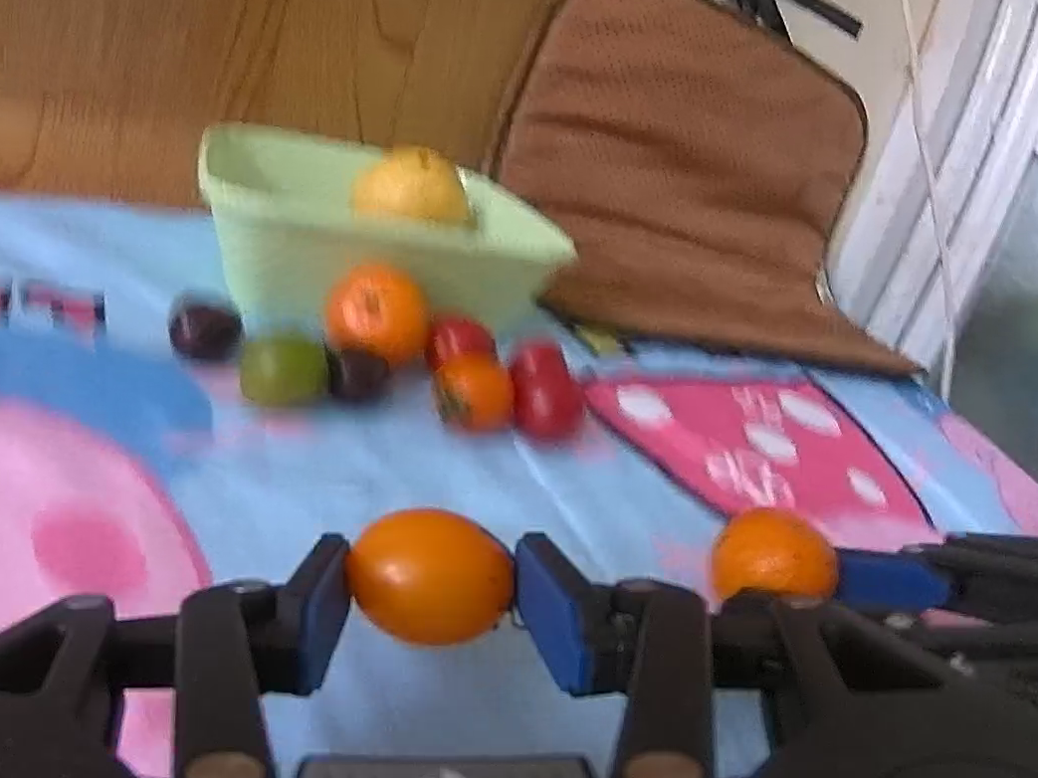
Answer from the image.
The width of the orange located at <427, 573> is 32 mm.
The basket lies at roughly 280 mm from the camera.
The camera sees the orange located at <427, 573> at a depth of 140 mm.
